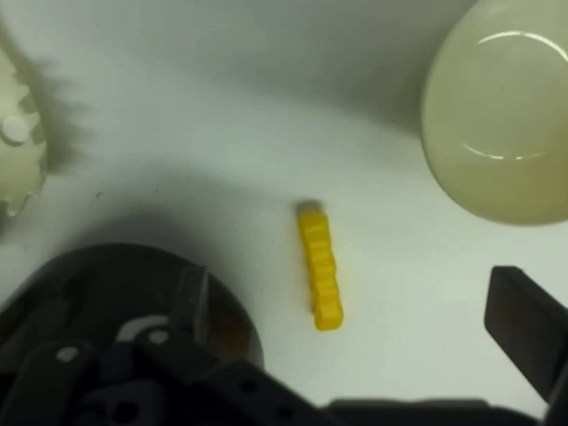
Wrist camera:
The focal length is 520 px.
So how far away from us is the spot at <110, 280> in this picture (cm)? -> 18.7 cm
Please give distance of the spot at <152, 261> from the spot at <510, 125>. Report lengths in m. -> 0.145 m
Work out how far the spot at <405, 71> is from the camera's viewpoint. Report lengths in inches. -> 7.8 in
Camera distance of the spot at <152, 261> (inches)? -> 8.1 in
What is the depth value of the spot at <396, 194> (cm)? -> 21.7 cm
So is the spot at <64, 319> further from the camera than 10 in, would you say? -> No
